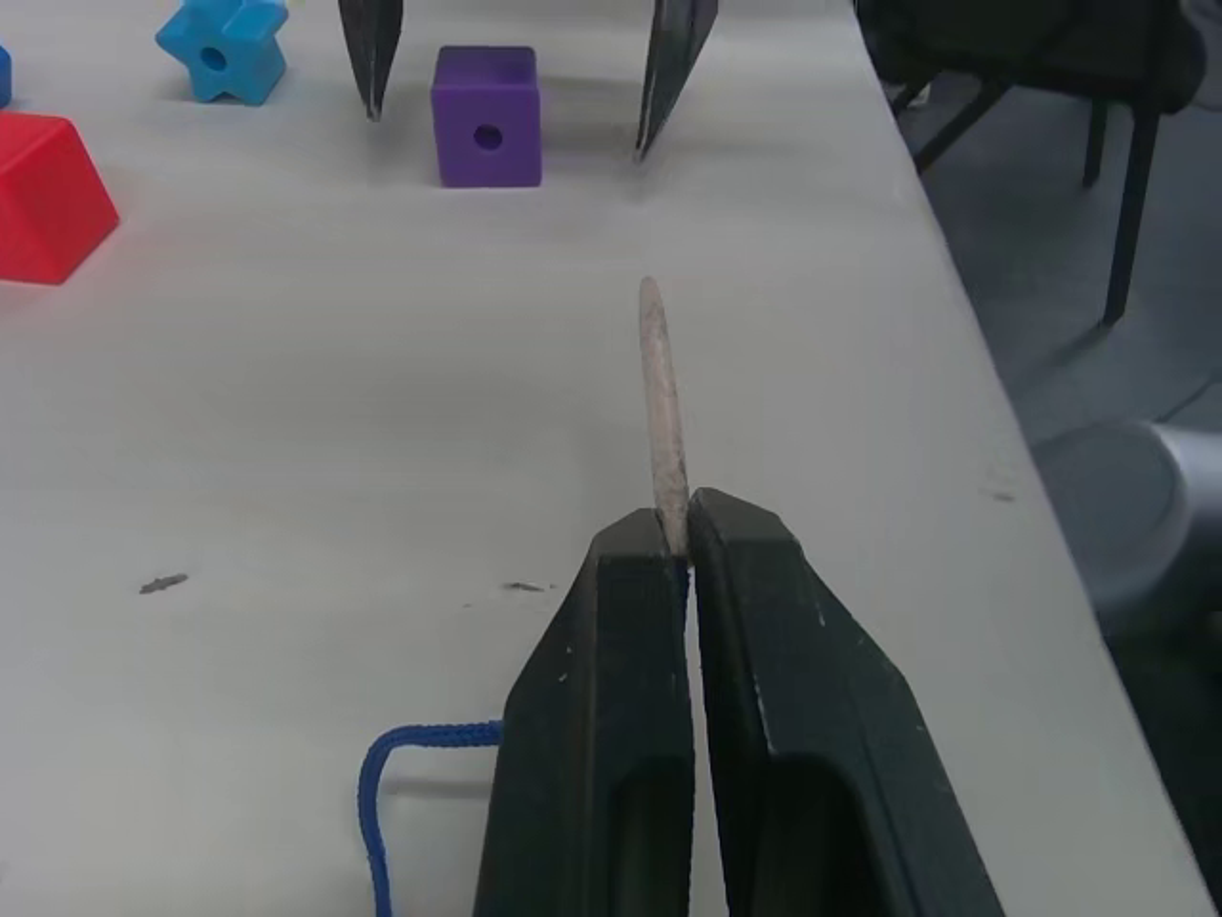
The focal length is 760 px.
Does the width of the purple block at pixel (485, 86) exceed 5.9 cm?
No.
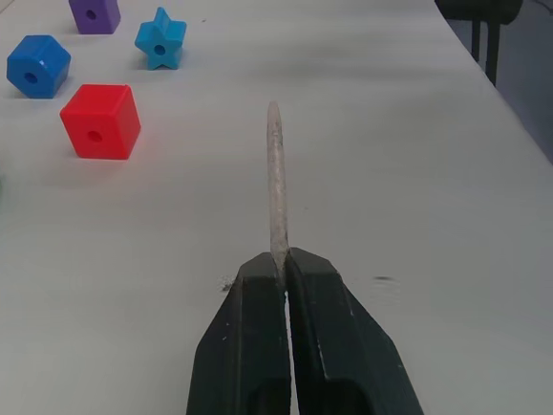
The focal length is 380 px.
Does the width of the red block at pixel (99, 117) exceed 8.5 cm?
No.
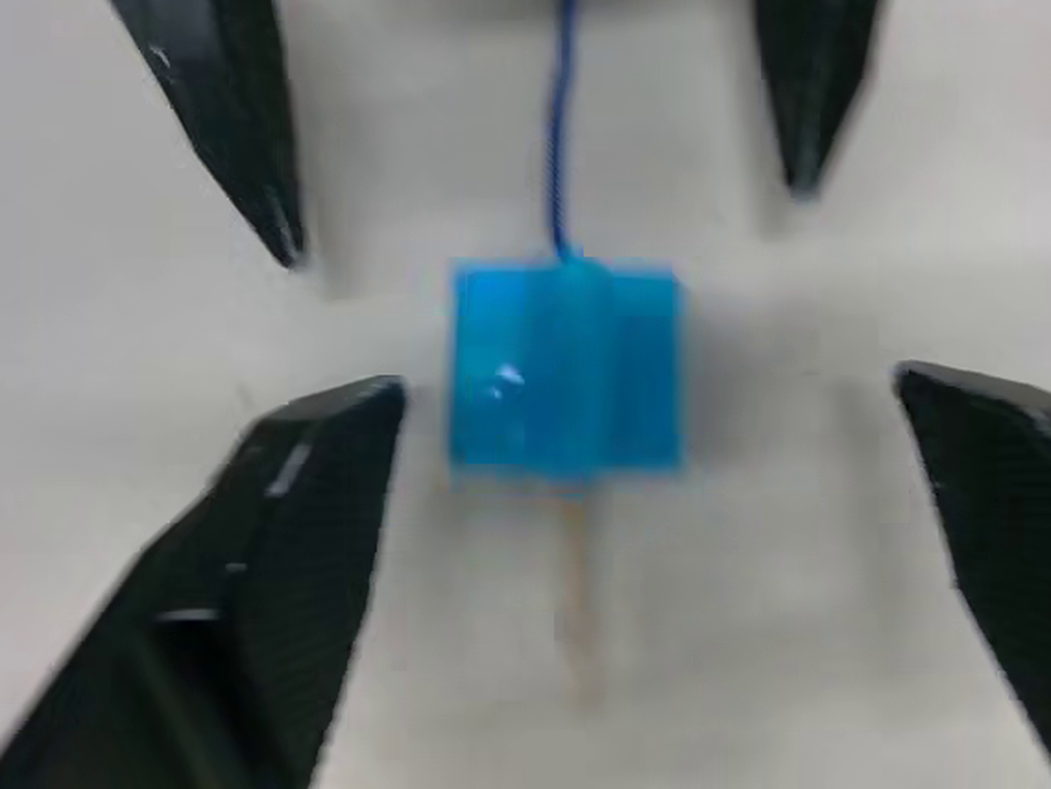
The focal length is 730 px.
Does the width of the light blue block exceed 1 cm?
Yes.
